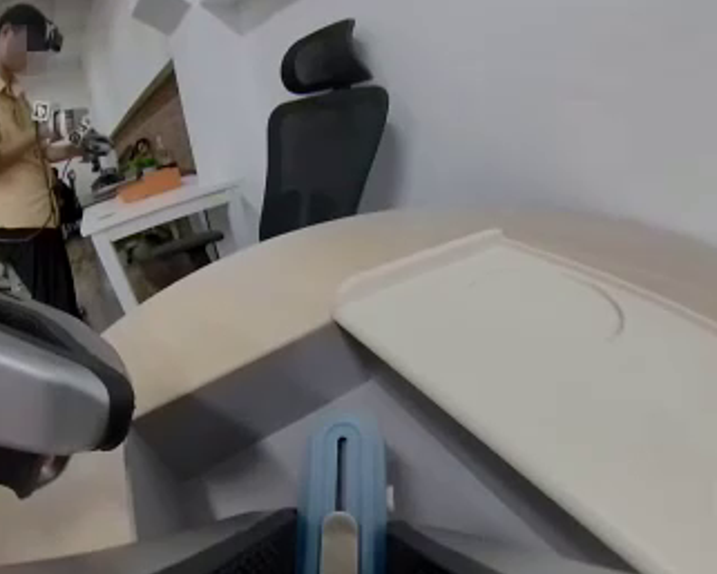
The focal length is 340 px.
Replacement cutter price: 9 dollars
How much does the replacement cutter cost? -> 9 dollars
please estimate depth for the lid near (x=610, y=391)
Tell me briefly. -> About 0.113 meters from the camera.
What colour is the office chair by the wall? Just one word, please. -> Black
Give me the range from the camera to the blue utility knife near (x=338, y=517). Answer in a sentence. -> It's 0.092 meters away.
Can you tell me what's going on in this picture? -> A robot's gripper is over a grey box-like recess on a curved wooden table, with an office chair and a person wearing a headset in the background.
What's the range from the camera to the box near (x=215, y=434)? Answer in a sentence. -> It's 0.159 meters away.
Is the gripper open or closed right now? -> Closed on a blue object
